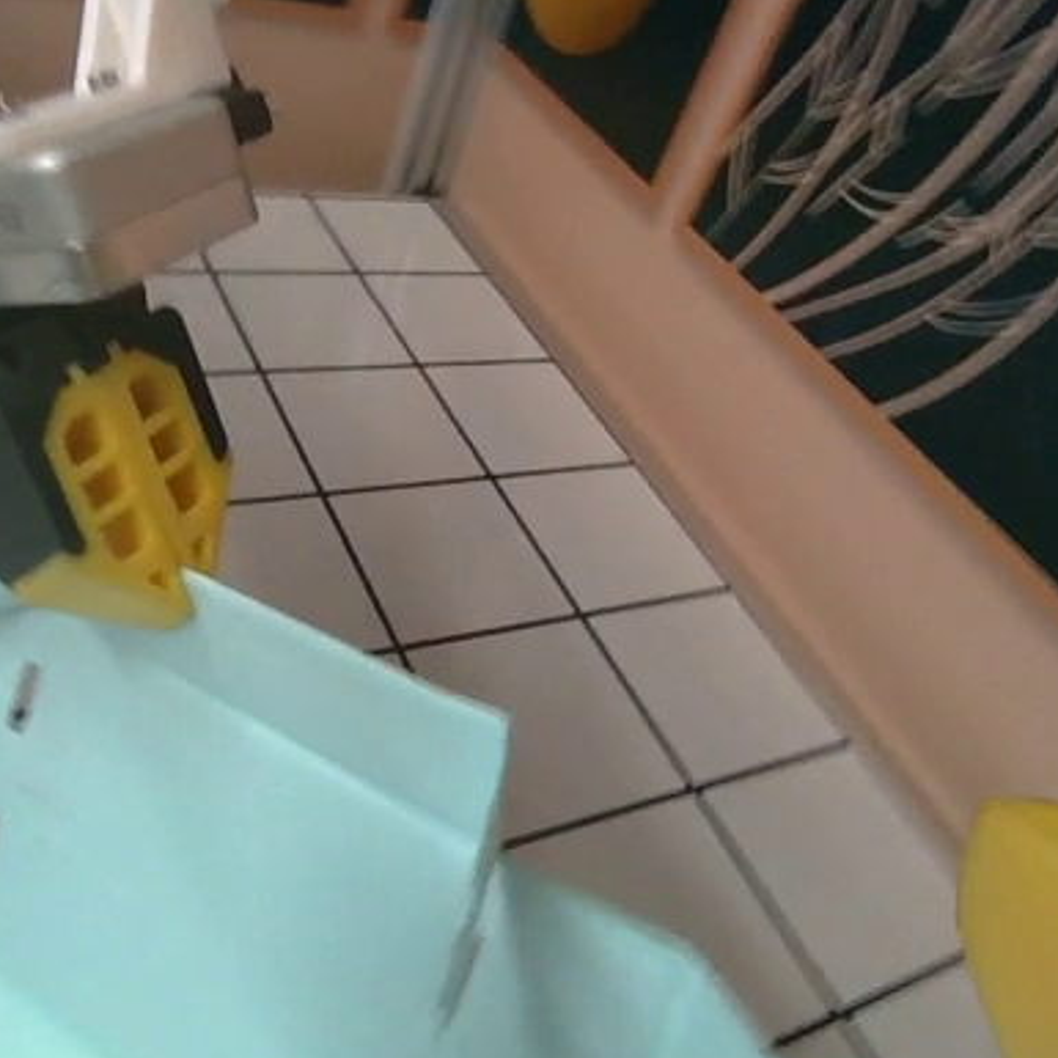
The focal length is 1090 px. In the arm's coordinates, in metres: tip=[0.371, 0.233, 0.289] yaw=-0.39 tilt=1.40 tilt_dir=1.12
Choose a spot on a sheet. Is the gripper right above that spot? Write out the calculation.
Sheet: at (182, 867)
Going straight down, the gripper lands: below the picture
Offset right in the picture ≈ -0.013 m
Offset up in the picture ≈ 0.100 m
Picture right, in the arm's axes = (cos(yaw), sin(yaw)) = (cos(-0.39), sin(-0.39)) = (0.925, -0.380)
Picture up, in the arm's axes = (-sin(yaw), cos(yaw)) = (0.380, 0.925)
Move = offset right × picture right + offset up × picture up = -0.013 × (0.925, -0.380) + 0.100 × (0.380, 0.925) = (0.026, 0.097) m
New position = tip + move = (0.371, 0.233) + (0.026, 0.097) = (0.397, 0.330) m
Length of the move = √(0.026² + 0.097²) = 0.100 m
Lined up (within 0.02 m)? 0.100 ≥ 0.02, so no
